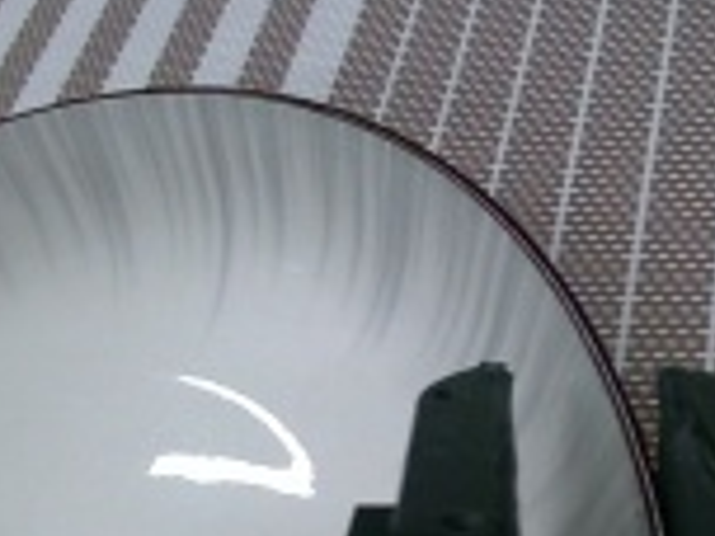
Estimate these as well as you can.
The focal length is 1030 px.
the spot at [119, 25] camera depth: 10 inches.
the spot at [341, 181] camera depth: 5 inches.
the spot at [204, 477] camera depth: 6 inches.
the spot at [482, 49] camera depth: 8 inches.
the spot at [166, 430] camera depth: 6 inches.
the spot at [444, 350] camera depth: 5 inches.
